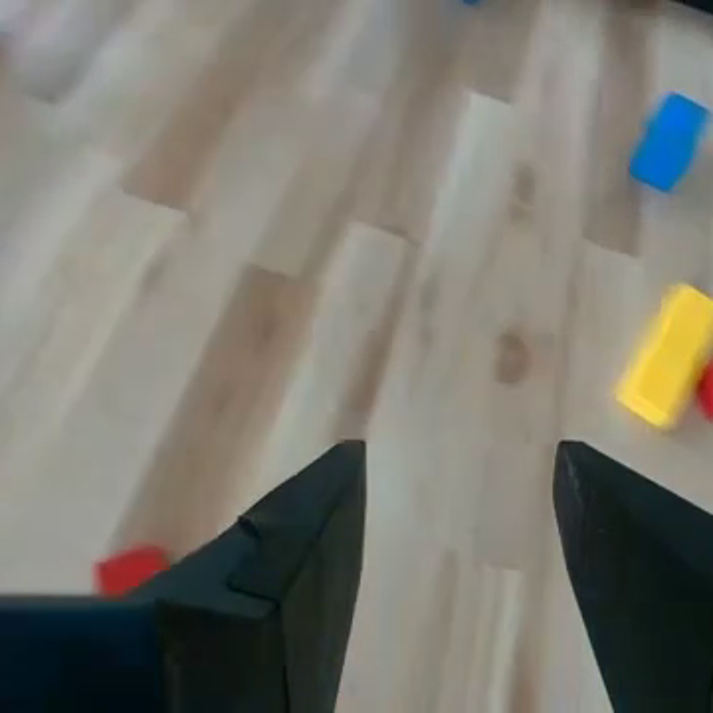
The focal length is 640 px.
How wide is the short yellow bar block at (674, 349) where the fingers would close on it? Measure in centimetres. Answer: 4
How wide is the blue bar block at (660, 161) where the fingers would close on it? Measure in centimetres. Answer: 4
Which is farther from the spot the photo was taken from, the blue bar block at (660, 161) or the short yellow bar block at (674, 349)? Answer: blue bar block
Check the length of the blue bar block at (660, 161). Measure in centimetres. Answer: 7
